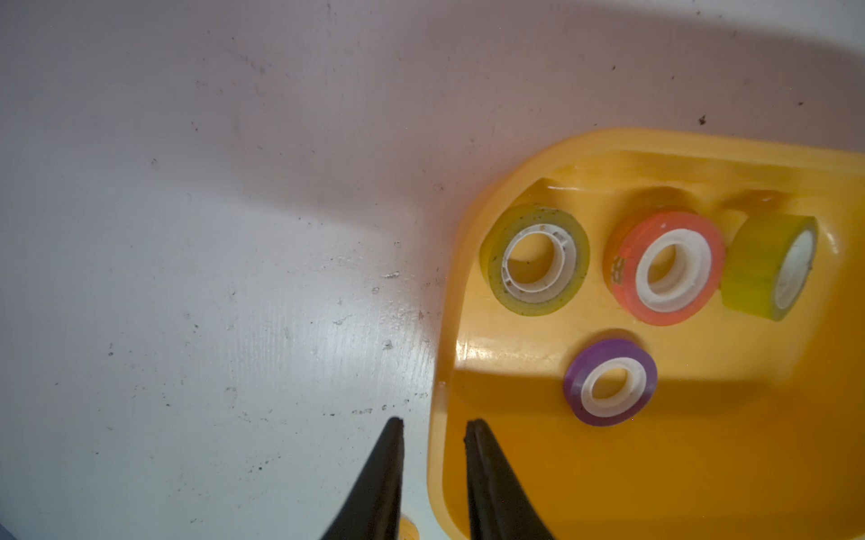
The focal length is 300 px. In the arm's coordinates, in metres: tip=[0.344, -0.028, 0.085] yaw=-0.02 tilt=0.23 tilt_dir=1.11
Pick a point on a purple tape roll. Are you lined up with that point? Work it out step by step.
Purple tape roll: at (608, 355)
Where the gripper would land: (430, 418)
Gap right in the image: about 0.107 m
Gap up in the image: about -0.019 m (measured parallel to the ground, though from here the point appears above the landing spot)
Image right, in the arm's axes = (cos(yaw), sin(yaw)) = (cos(-0.02), sin(-0.02)) = (1.000, -0.020)
Image up, in the arm's axes = (-sin(yaw), cos(yaw)) = (0.020, 1.000)
Move = gap right * image right + gap up * image up = 0.107 * (1.000, -0.020) + (-0.019) * (0.020, 1.000) = (0.107, -0.021) m
Goal = tip + move = (0.344, -0.028) + (0.107, -0.021) = (0.451, -0.049) m
Distance to move = sqrt(0.107^2 + (-0.021)^2) = 0.109 m
Lined up (within 0.02 m)? 0.109 >= 0.02, so no
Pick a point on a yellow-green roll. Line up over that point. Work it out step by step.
Yellow-green roll: at (773, 248)
Where the gripper would land: (430, 418)
Gap right in the image: about 0.169 m
Gap up in the image: about 0.041 m
Image right, in the arm's axes = (cos(yaw), sin(yaw)) = (cos(-0.02), sin(-0.02)) = (1.000, -0.020)
Image up, in the arm's axes = (-sin(yaw), cos(yaw)) = (0.020, 1.000)
Move = gap right * image right + gap up * image up = 0.169 * (1.000, -0.020) + 0.041 * (0.020, 1.000) = (0.170, 0.038) m
Goal = tip + move = (0.344, -0.028) + (0.170, 0.038) = (0.514, 0.010) m
Distance to move = sqrt(0.170^2 + 0.038^2) = 0.174 m
Lined up to begin with (within 0.02 m)? 0.174 >= 0.02, so no
